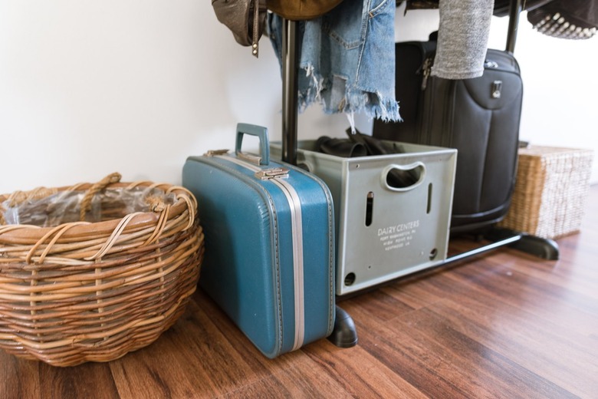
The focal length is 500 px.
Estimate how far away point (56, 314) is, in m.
0.79
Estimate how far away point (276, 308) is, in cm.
86.6
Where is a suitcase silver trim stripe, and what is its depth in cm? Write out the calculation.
Position in the image: (296, 245)
Edge pixels: (259, 167), (302, 345)
Size in the image = sqrt((302 - 259)^2 + (345 - 167)^2) = 183 px
Physical size ≈ 32.3 cm
Distance = focal length * physical size / size in the image = 500 * 32.3 / 183 = 88.3 cm
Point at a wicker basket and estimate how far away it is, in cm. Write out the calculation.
Position in the image: (550, 191)
Edge pixels: (529, 233), (570, 148)
Size in the image = sqrt((570 - 529)^2 + (233 - 148)^2) = 94 px
Physical size ≈ 28.4 cm
Distance = focal length * physical size / size in the image = 500 * 28.4 / 94 = 151.1 cm
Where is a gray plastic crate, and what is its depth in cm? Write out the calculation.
Position in the image: (385, 211)
Edge pixels: (302, 140), (441, 262)
Size in the image = sqrt((441 - 302)^2 + (262 - 140)^2) = 185 px
Physical size ≈ 40.2 cm
Distance = focal length * physical size / size in the image = 500 * 40.2 / 185 = 108.6 cm
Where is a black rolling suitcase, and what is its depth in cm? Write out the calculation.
Position in the image: (463, 127)
Edge pixels: (425, 41), (503, 216)
Size in the image = sqrt((503 - 425)^2 + (216 - 41)^2) = 192 px
Physical size ≈ 48.8 cm
Distance = focal length * physical size / size in the image = 500 * 48.8 / 192 = 127.1 cm
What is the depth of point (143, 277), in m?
0.83
